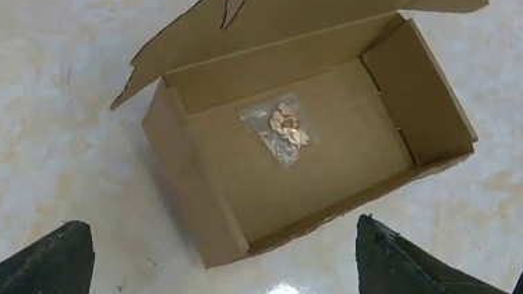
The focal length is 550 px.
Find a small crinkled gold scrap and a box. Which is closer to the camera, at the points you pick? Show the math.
Small crinkled gold scrap: pixel (283, 121), depth ≈ 36.2 cm
Box: pixel (304, 24), depth ≈ 27.8 cm
Depths: 27.8 < 36.2
Answer: box
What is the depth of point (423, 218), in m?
0.36
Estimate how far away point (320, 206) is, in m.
0.35
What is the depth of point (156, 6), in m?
0.39
